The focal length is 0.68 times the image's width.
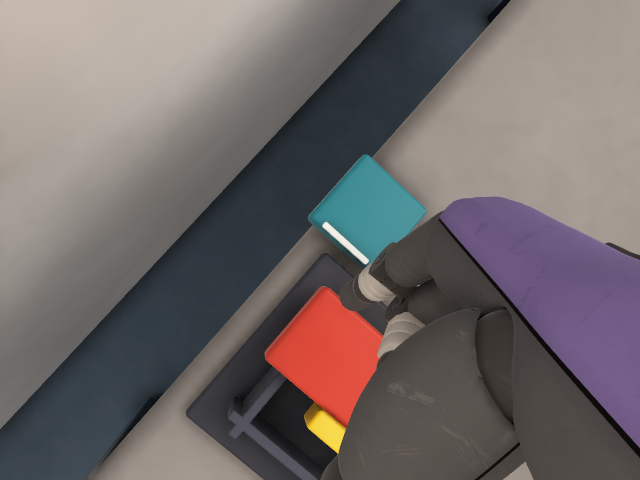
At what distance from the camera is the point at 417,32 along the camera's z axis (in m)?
1.08

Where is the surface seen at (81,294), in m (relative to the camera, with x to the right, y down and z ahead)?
(-0.338, 0.077, 0.626)

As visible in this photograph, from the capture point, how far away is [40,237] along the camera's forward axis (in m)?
0.37

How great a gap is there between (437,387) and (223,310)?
0.94 m

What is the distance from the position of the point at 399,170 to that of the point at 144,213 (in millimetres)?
406

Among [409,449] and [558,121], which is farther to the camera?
[558,121]

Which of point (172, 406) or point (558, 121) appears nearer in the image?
point (172, 406)

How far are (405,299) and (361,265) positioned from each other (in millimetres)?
110

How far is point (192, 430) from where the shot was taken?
0.27 m

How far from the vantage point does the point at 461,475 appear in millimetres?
77

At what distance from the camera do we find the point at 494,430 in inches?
2.91

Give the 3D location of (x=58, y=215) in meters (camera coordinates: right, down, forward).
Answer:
(-0.219, -0.021, 0.370)

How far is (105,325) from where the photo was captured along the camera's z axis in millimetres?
936

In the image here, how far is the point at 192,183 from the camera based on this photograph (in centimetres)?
68.5

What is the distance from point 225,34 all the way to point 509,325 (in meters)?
0.37

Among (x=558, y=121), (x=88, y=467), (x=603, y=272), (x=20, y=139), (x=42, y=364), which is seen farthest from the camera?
(x=88, y=467)

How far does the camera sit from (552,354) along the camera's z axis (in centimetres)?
6.4

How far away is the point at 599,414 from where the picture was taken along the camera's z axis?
0.178 ft

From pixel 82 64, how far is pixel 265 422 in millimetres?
232

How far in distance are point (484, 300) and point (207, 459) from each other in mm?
241

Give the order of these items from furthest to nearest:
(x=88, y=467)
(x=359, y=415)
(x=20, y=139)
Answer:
1. (x=88, y=467)
2. (x=20, y=139)
3. (x=359, y=415)

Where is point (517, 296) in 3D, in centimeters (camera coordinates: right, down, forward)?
(3.5, 1.0, 7.8)
